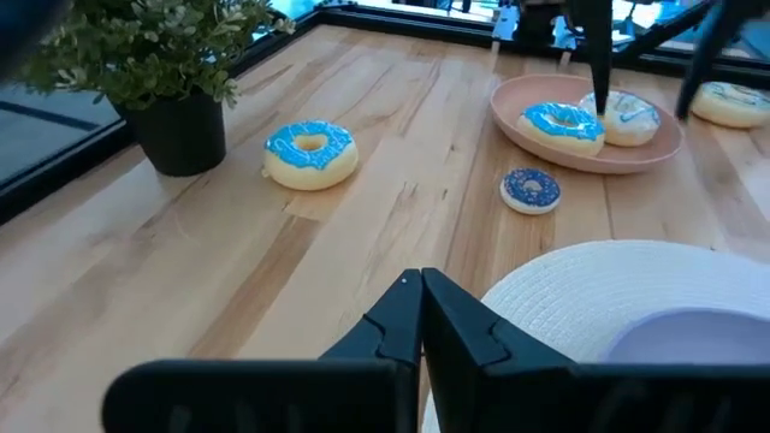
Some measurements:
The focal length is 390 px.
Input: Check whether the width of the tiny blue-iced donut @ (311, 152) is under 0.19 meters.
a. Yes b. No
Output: a.
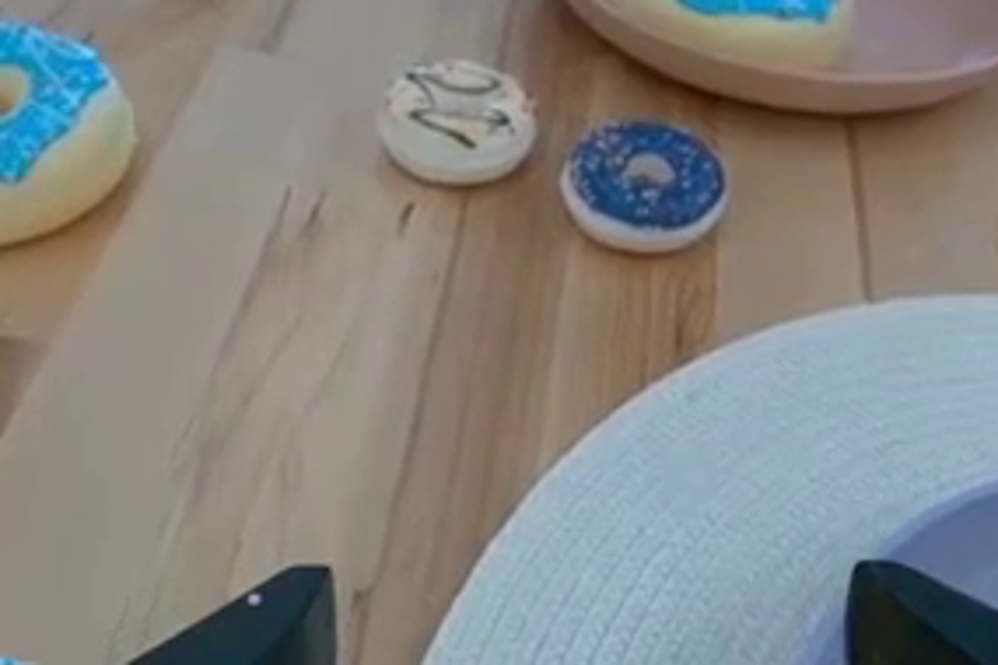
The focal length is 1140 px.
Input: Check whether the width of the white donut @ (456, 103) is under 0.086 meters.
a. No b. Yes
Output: b.
